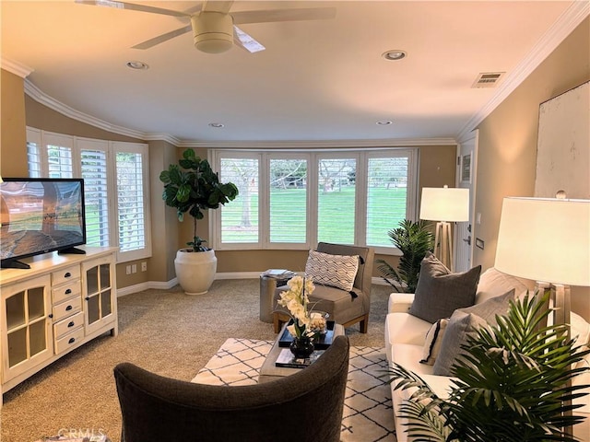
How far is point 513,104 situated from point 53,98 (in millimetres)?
4110

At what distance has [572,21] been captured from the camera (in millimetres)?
1872

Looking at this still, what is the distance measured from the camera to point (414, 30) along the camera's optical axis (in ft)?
6.79

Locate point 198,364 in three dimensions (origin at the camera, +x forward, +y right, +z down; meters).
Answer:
(3.27, -0.81, 1.20)

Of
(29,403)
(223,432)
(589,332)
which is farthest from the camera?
(29,403)

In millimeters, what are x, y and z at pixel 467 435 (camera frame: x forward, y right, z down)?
(1267, 563, 698)

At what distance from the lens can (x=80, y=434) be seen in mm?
1614

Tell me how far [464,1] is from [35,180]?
311 cm

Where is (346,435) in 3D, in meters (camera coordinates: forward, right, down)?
(2.34, 0.31, 1.29)

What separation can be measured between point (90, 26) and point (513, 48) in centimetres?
240

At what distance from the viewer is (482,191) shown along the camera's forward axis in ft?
12.7

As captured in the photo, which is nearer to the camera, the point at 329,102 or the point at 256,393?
the point at 256,393

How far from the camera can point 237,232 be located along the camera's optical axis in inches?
249

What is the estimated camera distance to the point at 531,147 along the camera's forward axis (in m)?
2.53

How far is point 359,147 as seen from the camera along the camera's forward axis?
5973 millimetres

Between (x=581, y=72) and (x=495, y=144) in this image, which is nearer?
(x=581, y=72)

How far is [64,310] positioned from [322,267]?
2351 millimetres

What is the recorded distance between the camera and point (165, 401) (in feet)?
3.65

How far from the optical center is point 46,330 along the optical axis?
2.97 meters

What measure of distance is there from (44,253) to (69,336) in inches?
28.0

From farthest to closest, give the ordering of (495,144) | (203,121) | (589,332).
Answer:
(203,121) > (495,144) > (589,332)

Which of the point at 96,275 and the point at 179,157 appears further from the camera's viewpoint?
the point at 179,157

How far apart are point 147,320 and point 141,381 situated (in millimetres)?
3477
